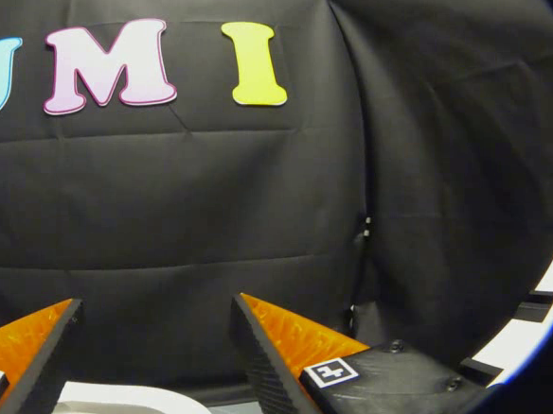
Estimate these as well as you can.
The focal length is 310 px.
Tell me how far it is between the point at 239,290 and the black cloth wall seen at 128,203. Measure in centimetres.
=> about 41.3 centimetres
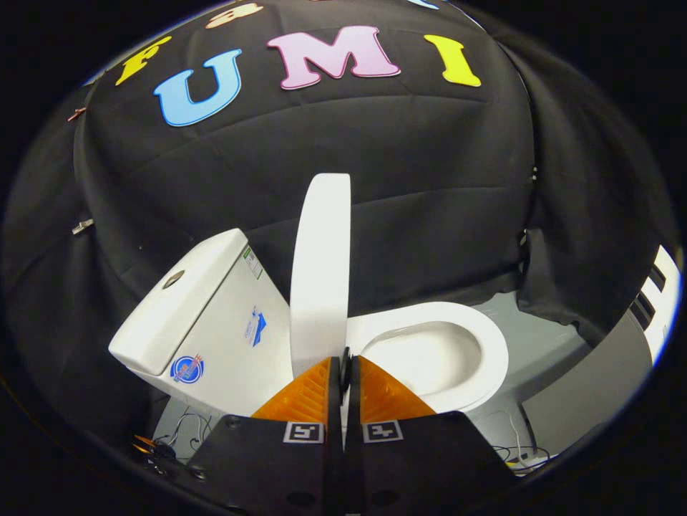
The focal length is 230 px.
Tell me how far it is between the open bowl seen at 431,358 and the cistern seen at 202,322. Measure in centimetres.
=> about 56.0 centimetres
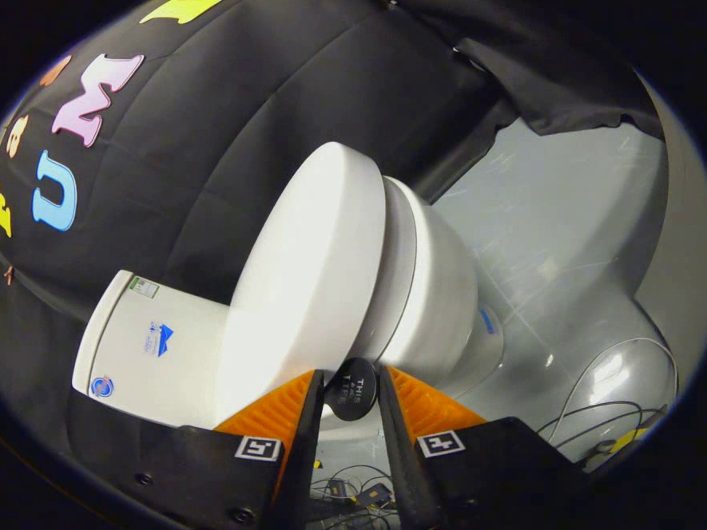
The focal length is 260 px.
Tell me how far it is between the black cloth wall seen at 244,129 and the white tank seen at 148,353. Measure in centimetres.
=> about 71.0 centimetres
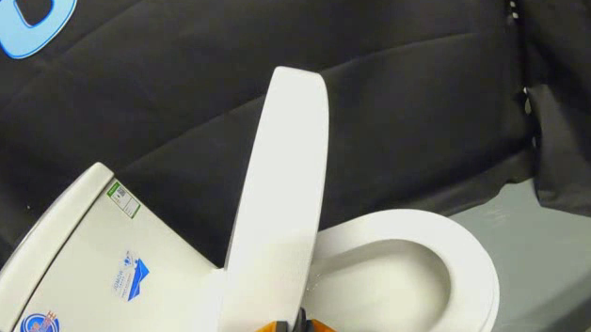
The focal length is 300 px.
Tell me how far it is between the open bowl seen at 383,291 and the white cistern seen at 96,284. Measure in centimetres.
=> about 49.6 centimetres
